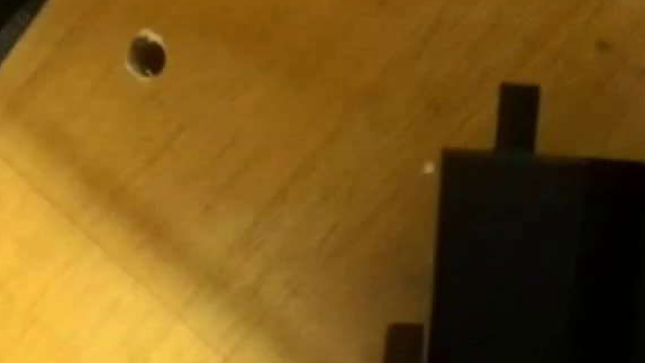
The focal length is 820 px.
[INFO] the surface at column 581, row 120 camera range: 171 mm.
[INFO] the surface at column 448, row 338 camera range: 150 mm.
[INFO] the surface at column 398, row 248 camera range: 183 mm.
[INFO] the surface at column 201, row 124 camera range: 193 mm.
